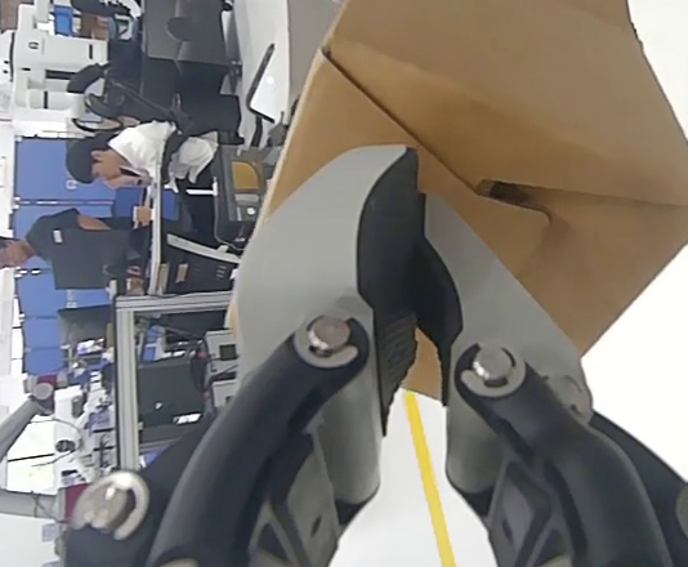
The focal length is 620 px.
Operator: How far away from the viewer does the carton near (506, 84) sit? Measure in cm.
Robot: 12.3cm, roughly.
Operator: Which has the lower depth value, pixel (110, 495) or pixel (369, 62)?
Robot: I'd say pixel (110, 495).
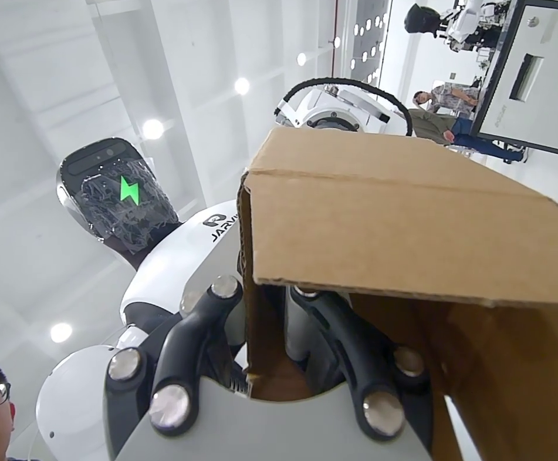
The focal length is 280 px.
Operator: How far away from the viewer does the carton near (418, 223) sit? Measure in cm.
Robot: 8.1cm, roughly.
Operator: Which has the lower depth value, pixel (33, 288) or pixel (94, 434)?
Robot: I'd say pixel (94, 434).
